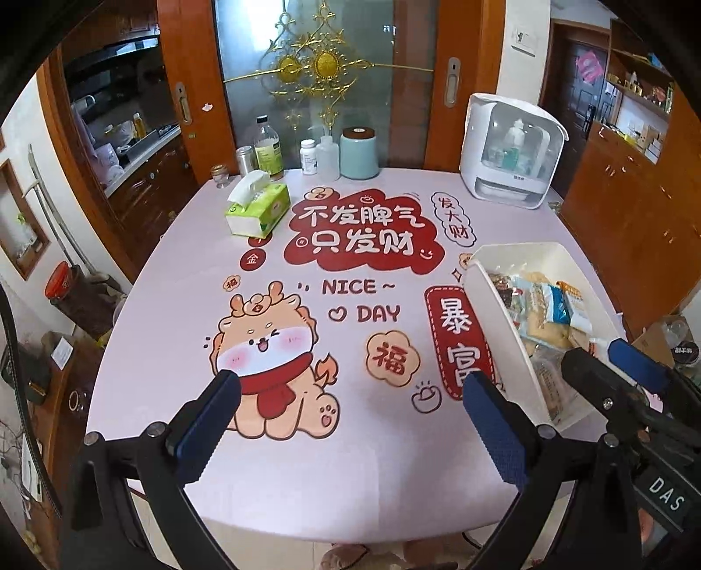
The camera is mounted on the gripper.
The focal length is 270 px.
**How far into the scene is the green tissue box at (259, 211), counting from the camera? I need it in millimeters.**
506

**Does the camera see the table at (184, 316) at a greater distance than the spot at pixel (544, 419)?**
Yes

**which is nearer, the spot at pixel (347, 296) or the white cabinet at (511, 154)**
spot at pixel (347, 296)

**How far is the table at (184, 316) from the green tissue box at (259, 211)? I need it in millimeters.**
254

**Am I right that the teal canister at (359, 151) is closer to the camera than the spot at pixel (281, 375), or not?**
No

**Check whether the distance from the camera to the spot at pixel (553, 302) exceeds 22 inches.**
No

